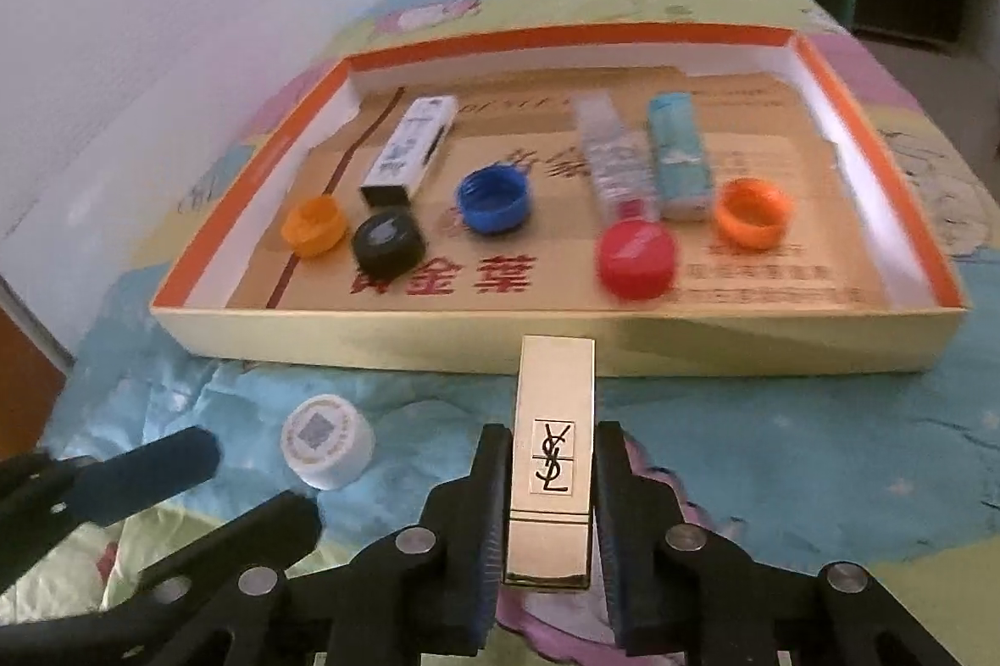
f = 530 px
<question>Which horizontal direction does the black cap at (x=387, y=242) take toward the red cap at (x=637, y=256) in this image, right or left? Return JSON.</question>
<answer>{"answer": "right"}</answer>
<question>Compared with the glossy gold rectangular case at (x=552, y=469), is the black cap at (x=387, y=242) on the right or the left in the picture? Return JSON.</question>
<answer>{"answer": "left"}</answer>
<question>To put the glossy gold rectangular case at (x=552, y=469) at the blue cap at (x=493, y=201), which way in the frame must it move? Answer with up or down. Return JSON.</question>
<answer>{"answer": "up"}</answer>
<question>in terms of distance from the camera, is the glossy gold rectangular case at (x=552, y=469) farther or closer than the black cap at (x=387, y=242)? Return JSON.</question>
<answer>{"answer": "closer"}</answer>
